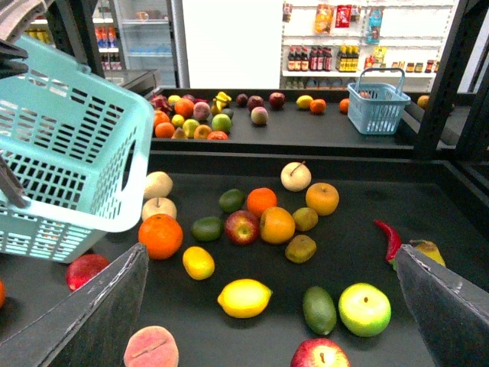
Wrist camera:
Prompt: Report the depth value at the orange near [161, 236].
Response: about 64.6 centimetres

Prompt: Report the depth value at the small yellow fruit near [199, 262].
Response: about 61.7 centimetres

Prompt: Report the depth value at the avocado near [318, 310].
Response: about 52.5 centimetres

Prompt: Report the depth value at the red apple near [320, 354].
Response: about 43.1 centimetres

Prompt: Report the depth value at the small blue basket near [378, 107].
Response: about 139.5 centimetres

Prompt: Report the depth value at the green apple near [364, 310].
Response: about 50.8 centimetres

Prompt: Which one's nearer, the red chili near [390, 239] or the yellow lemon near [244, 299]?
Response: the yellow lemon

